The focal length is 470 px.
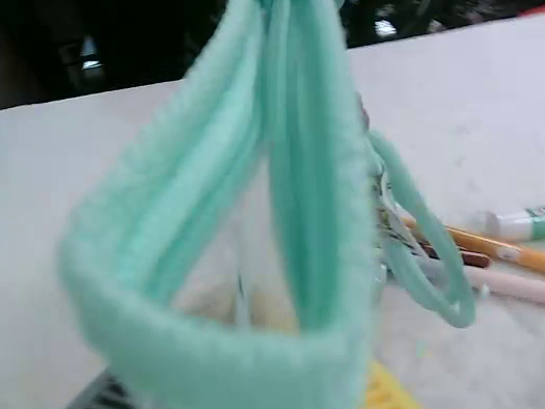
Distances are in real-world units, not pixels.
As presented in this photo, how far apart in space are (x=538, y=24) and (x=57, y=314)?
542 mm

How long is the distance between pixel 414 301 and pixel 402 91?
0.230 metres

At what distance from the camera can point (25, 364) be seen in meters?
0.269

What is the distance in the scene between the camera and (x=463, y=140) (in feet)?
1.264

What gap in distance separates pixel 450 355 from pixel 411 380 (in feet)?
0.089

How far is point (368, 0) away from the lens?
2.628 ft

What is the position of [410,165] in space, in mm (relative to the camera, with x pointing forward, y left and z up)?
(368, -108, 30)

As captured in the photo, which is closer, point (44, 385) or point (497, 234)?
point (44, 385)

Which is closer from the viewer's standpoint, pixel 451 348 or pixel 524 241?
pixel 451 348

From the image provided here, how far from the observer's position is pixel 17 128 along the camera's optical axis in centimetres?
44.5

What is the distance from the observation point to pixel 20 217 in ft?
1.175

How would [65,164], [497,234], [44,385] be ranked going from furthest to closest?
[65,164] → [497,234] → [44,385]

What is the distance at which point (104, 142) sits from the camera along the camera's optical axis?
16.50 inches

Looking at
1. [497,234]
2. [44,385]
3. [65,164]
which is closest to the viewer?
[44,385]

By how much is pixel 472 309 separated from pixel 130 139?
30.7 centimetres

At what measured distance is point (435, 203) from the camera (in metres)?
0.337

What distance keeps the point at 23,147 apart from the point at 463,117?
38.9 cm

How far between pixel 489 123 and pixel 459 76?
0.075m

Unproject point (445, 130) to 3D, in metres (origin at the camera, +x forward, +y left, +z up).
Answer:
(0.396, -0.145, 0.062)

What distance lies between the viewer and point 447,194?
1.127ft

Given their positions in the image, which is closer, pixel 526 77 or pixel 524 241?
pixel 524 241

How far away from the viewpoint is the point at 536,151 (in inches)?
14.60

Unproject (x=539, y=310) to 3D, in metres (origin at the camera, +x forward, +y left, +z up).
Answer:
(0.275, -0.155, -0.062)
